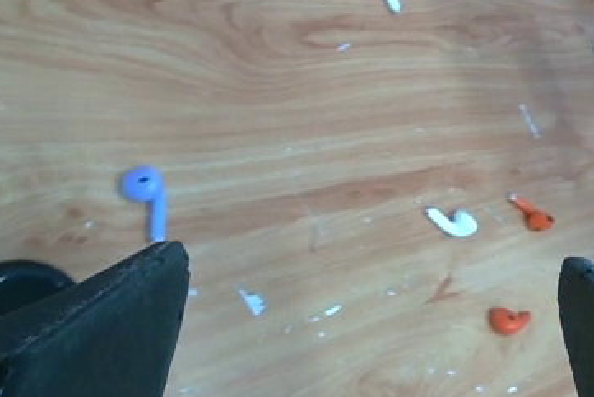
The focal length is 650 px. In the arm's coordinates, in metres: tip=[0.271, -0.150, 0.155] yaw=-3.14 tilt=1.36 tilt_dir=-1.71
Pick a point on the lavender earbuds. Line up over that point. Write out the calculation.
Lavender earbuds: pixel (142, 195)
Spot straight below the gripper: (164, 353)
Error right in the image: about -0.023 m
Error up in the image: about 0.061 m
Image right, in the arm's axes = (cos(yaw), sin(yaw)) = (cos(-3.14), sin(-3.14)) = (-1.000, -0.002)
Image up, in the arm's axes = (-sin(yaw), cos(yaw)) = (0.002, -1.000)
Move = error right * image right + error up * image up = -0.023 * (-1.000, -0.002) + 0.061 * (0.002, -1.000) = (0.023, -0.061) m
New position = tip + move = (0.271, -0.150) + (0.023, -0.061) = (0.294, -0.211) m
Distance to move = sqrt(0.023^2 + (-0.061)^2) = 0.065 m
Already lined up (within 0.02 m)? 0.065 >= 0.02, so no
